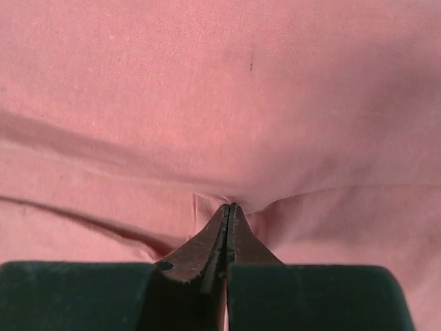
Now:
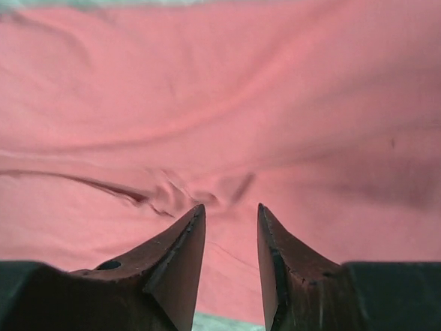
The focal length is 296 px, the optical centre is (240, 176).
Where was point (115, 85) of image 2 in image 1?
[145, 96]
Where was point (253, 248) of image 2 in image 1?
hidden
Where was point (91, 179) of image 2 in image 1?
[81, 213]
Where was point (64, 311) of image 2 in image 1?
on the gripper
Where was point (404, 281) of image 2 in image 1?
on the gripper
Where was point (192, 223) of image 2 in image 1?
on the gripper
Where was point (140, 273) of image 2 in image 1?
on the gripper
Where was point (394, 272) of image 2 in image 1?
on the gripper
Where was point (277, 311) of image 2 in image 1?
on the gripper
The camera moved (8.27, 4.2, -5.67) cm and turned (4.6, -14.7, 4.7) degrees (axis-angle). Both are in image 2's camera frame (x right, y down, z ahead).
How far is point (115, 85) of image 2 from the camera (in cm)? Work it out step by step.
Same point in image 1: (145, 96)
Lens distortion: small
Without the rotation = (145, 96) rotated by (-4.6, 14.7, -4.7) degrees = (220, 129)
Disparity in x = 220 - 115 = 105 px
Pixels from centre = 220 - 240 = -20 px
Depth = (focal length * move right - pixels from centre * move ahead) / disparity = (296 * 8.27 - (-20) * (-5.67)) / 105 = (2447.92 - 113.4) / 105 = 2334.52 / 105 = 22.2 cm
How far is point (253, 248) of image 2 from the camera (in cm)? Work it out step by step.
Same point in image 1: hidden, so can't triangulate
Estimated depth: about 23.1 cm
